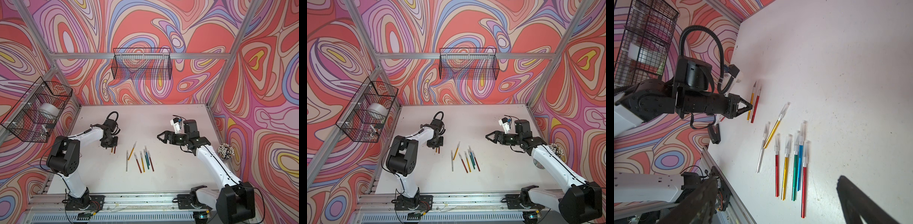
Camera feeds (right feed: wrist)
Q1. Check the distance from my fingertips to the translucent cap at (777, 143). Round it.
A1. About 26 centimeters straight-line.

